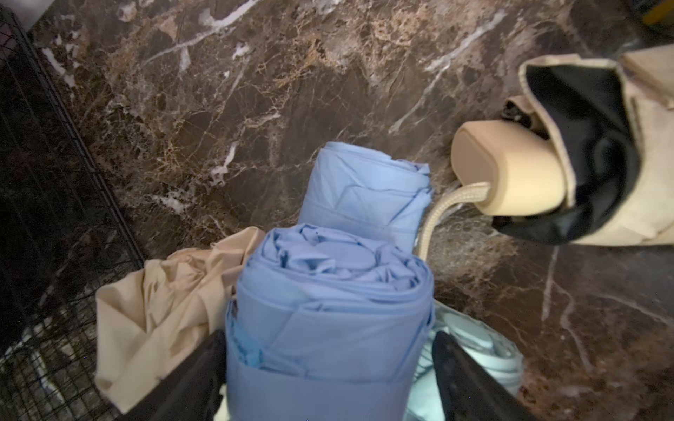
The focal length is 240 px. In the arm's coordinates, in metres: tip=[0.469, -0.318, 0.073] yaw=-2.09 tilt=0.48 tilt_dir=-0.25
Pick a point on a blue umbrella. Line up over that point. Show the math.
Blue umbrella: at (368, 195)
Where the gripper would land: (341, 295)
Error right in the picture ≈ 0.017 m
Error up in the picture ≈ 0.056 m
Picture right, in the arm's axes = (cos(yaw), sin(yaw)) = (cos(-2.09), sin(-2.09)) = (-0.496, -0.868)
Picture up, in the arm's axes = (-sin(yaw), cos(yaw)) = (0.868, -0.496)
Move = error right * picture right + error up * picture up = 0.017 * (-0.496, -0.868) + 0.056 * (0.868, -0.496) = (0.040, -0.043) m
New position = tip + move = (0.469, -0.318) + (0.040, -0.043) = (0.509, -0.361) m
Length of the move = sqrt(0.040^2 + (-0.043)^2) = 0.059 m
Already lined up (within 0.02 m)? 0.059 >= 0.02, so no
